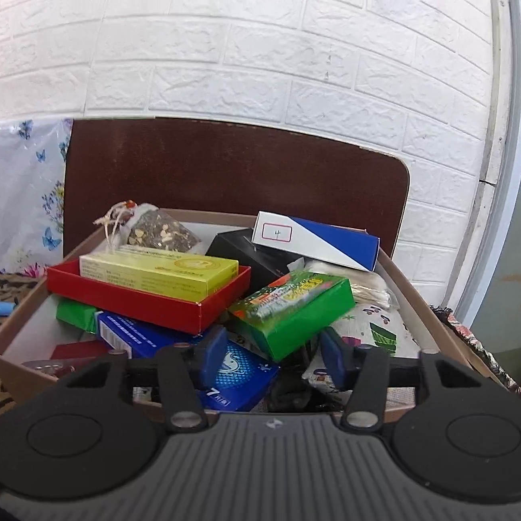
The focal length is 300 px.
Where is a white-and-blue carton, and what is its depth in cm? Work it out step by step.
Pixel: (315, 241)
Edges: (253, 228), (376, 253)
Size in pixels = √((376 - 253)² + (253 - 228)²) = 126 px
Physical size ≈ 11.5 cm
Distance from the camera = focal length · physical size / size in pixels = 300 · 11.5 / 126 = 27.4 cm
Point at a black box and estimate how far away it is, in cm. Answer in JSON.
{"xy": [235, 249], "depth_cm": 25.4}
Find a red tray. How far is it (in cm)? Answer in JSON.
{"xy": [146, 299], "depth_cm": 15.5}
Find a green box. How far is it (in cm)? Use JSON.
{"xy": [295, 309], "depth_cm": 14.9}
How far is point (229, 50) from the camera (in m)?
0.330
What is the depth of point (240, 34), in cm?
32.2
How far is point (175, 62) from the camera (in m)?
0.324
